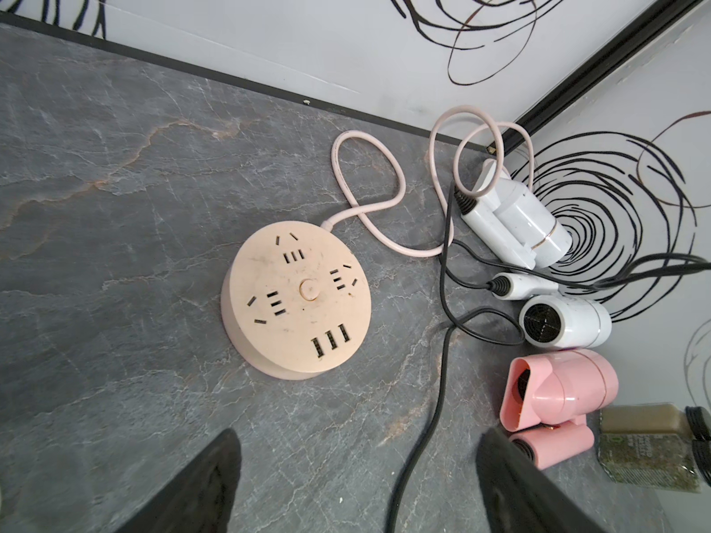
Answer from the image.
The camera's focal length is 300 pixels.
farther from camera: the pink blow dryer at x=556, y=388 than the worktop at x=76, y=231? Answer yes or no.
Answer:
yes
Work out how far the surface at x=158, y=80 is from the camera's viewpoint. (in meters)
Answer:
about 0.252 metres
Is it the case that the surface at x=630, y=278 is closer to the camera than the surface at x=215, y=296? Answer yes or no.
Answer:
no
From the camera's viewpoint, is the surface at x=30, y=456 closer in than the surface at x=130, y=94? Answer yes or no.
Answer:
yes
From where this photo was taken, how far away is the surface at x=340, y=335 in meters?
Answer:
about 0.217 metres
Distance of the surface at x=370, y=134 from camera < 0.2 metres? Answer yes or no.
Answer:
no
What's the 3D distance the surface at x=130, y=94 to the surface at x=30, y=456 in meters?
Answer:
about 0.228 metres
